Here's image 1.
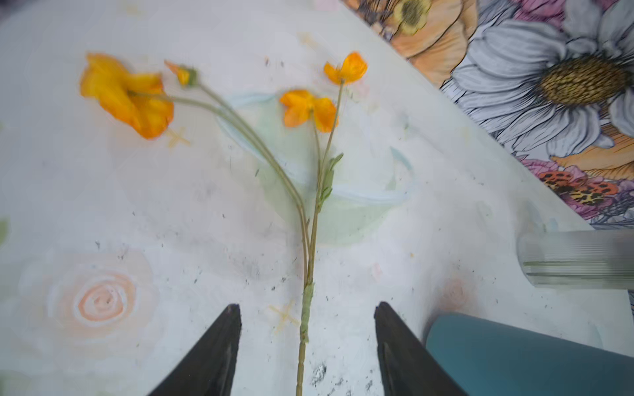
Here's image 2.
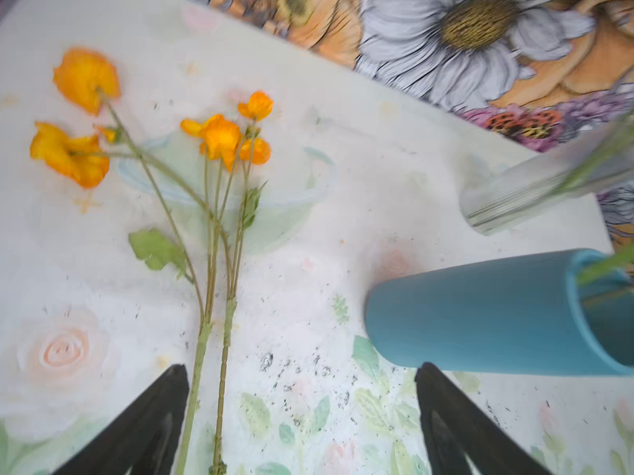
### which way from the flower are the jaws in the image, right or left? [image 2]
Right

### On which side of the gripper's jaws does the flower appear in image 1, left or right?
Left

